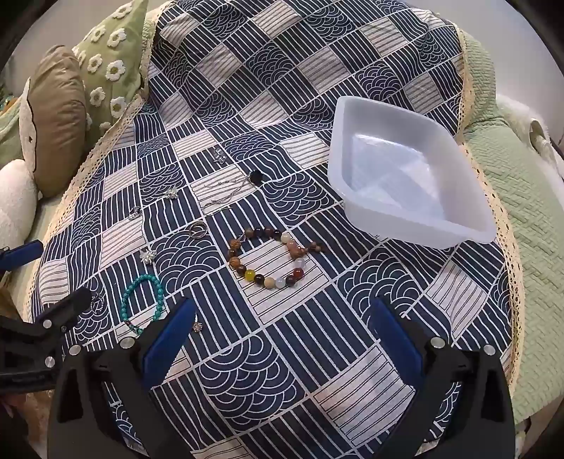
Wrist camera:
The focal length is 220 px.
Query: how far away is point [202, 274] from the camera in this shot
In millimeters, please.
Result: 203 mm
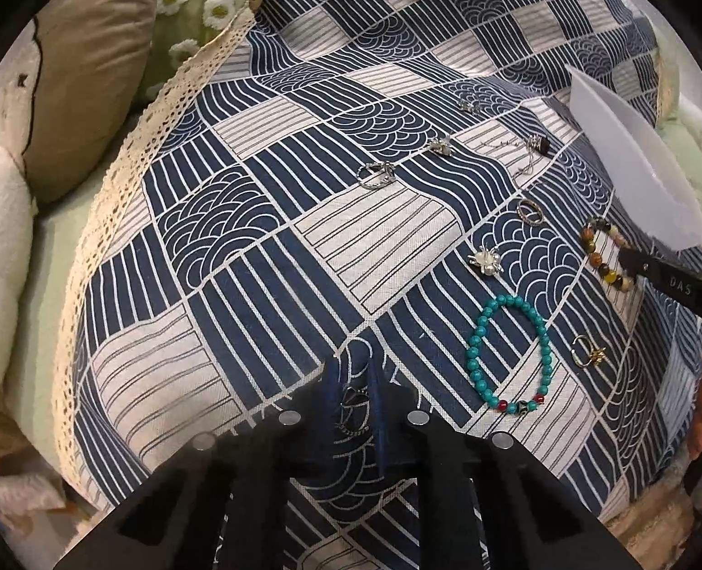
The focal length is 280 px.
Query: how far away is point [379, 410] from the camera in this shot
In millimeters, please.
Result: 84 mm
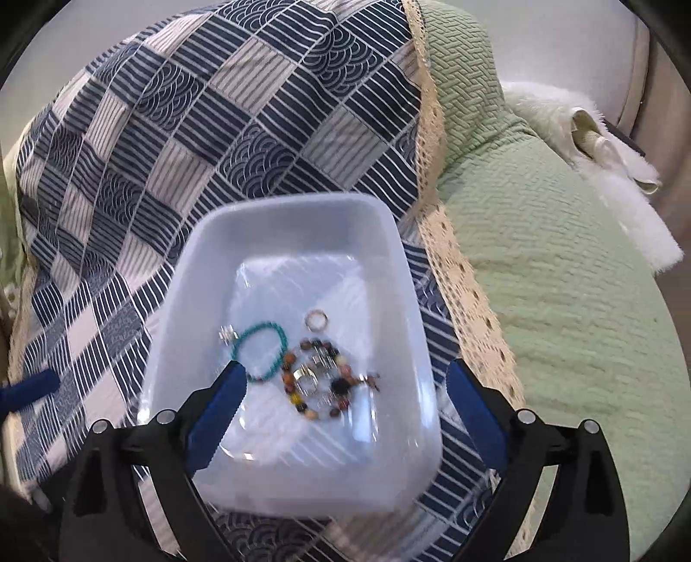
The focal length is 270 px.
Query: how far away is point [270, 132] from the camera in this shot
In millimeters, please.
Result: 240 mm
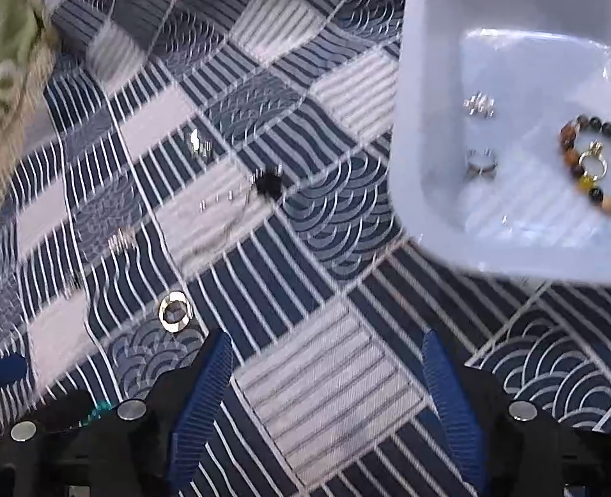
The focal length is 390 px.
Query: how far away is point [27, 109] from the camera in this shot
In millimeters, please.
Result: 349 mm
